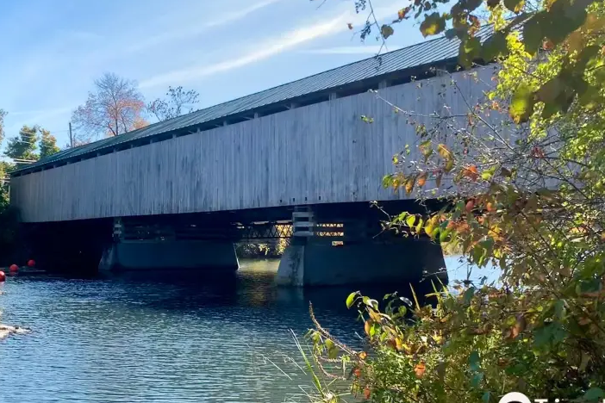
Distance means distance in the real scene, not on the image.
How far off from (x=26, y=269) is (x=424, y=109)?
21.1 meters

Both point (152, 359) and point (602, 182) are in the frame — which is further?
point (152, 359)

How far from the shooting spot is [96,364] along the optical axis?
8159 millimetres

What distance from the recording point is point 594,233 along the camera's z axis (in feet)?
8.87

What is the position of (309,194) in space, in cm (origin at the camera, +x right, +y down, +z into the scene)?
(18, -18, 1599)

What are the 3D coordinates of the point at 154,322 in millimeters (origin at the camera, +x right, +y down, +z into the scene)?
(-2692, 2204, 12038)

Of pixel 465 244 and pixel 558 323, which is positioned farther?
pixel 465 244

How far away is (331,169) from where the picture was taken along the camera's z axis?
49.9ft

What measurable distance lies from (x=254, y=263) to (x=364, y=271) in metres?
18.8

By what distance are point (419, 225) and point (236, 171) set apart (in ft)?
51.0

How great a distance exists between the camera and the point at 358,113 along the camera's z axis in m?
14.5

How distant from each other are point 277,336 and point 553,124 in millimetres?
7528

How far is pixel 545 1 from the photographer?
235 cm

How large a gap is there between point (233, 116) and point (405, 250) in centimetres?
638

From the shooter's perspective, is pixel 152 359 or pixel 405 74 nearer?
pixel 152 359

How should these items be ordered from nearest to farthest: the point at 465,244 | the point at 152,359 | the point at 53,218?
the point at 465,244
the point at 152,359
the point at 53,218

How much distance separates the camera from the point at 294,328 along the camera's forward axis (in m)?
11.1

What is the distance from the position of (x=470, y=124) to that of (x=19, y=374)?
6212mm

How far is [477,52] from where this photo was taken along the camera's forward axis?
190 cm

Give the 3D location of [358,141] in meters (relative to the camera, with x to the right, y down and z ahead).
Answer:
(1.22, -1.32, 14.48)

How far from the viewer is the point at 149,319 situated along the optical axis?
12.5 m

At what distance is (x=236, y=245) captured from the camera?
143 feet

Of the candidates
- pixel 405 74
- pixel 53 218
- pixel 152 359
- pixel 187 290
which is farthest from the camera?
pixel 53 218
